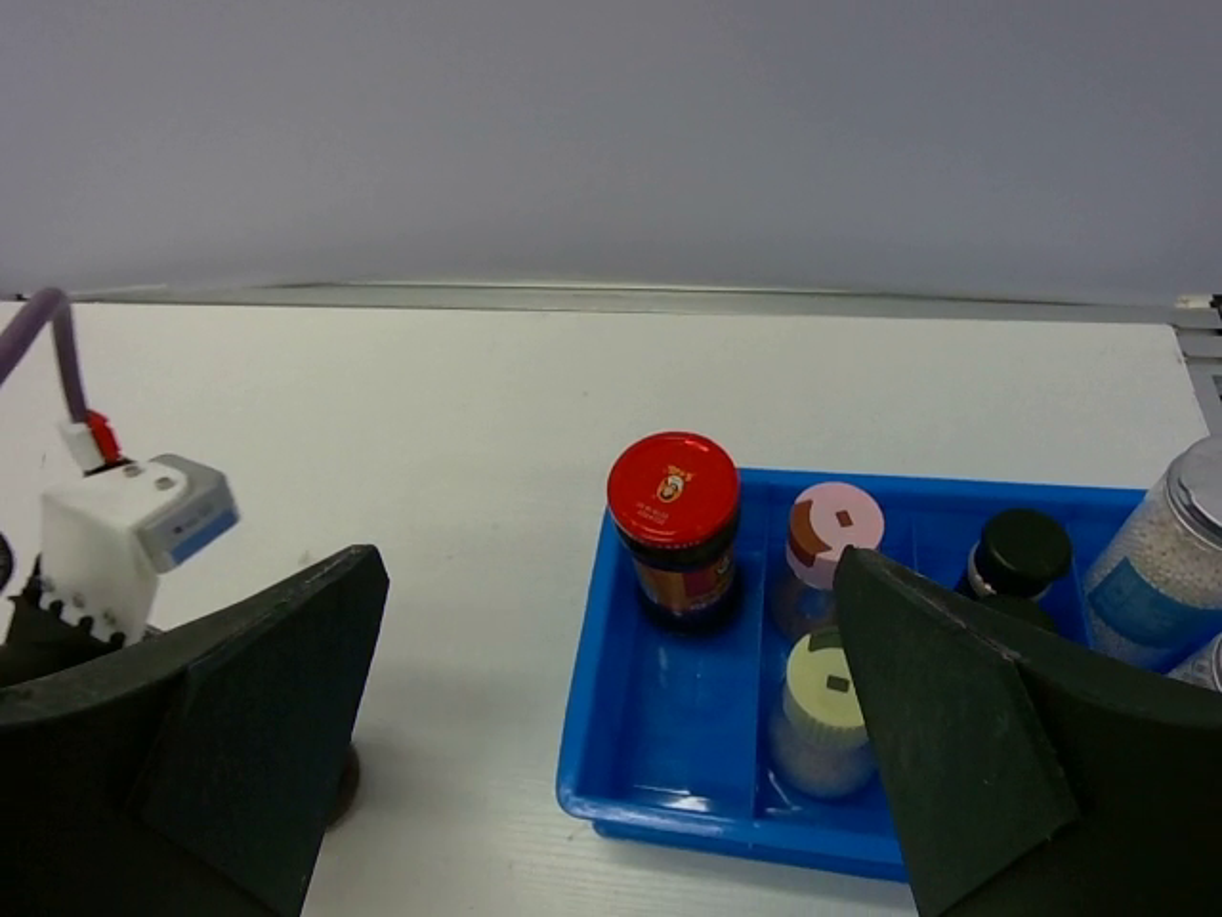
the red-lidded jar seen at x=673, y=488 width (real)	57 millimetres
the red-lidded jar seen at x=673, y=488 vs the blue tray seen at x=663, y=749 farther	the blue tray
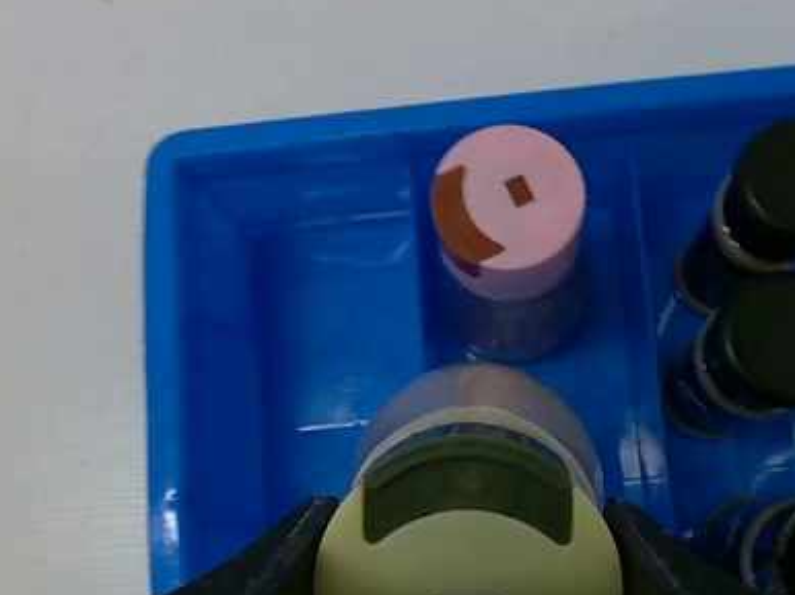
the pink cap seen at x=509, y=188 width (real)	46 millimetres
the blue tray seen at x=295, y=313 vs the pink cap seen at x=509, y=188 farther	the blue tray
